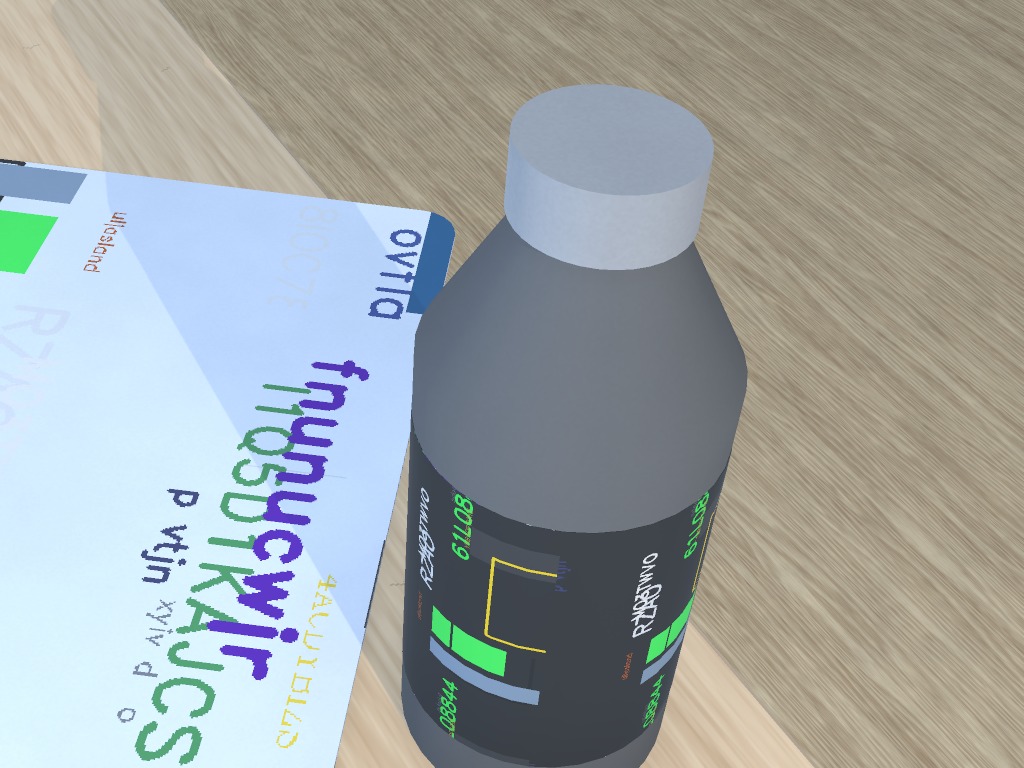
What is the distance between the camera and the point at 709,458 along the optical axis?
22.2 centimetres

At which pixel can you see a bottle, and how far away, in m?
(568, 445), 0.210 m

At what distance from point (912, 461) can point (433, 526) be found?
4.894 ft

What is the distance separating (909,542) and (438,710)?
1365 mm

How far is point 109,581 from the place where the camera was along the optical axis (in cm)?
30.7

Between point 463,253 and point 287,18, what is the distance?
0.695m

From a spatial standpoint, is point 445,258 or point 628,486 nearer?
point 628,486

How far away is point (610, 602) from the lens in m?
0.233

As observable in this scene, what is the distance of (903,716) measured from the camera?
1.374m

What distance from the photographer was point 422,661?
26.4cm

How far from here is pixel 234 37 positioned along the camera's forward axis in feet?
7.435

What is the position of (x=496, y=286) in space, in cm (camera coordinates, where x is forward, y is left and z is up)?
(21.2, 0.2, 1.5)

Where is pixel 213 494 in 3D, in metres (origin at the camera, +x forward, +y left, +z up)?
(0.329, 0.071, -0.026)

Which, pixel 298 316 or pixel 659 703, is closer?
pixel 659 703

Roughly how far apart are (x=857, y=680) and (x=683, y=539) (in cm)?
124.3

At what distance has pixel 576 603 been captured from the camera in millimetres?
232

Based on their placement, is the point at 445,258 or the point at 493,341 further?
the point at 445,258

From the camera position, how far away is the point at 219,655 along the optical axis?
0.968ft
